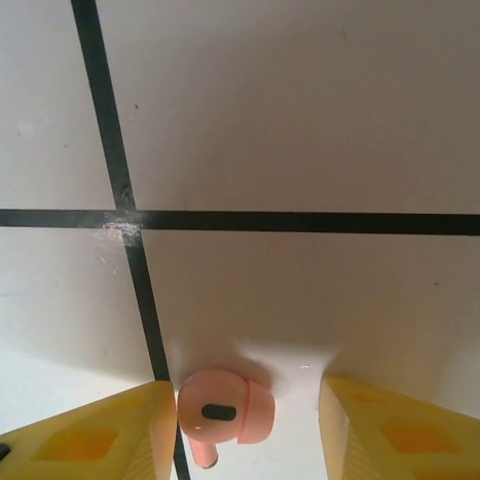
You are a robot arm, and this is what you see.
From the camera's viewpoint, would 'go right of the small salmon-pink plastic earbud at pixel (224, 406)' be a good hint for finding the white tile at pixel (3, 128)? no
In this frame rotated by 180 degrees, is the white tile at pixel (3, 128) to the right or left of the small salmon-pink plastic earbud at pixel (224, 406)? right
